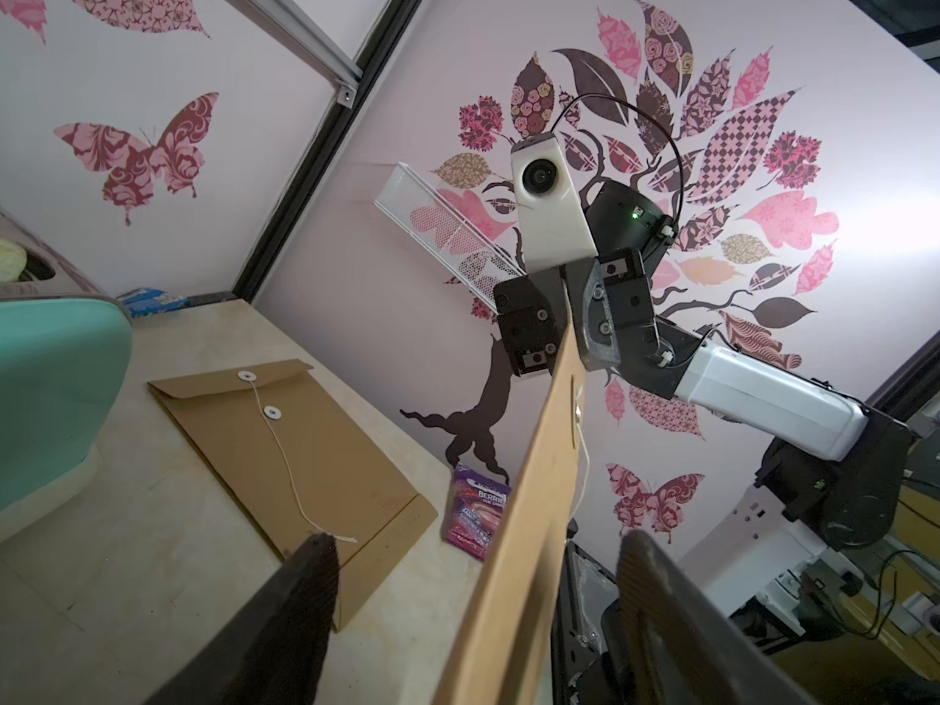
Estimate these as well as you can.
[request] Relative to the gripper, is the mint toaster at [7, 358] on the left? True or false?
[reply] True.
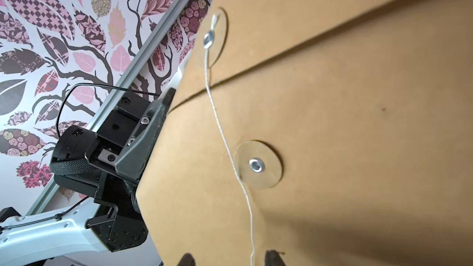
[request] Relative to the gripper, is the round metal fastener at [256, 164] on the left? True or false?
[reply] False.
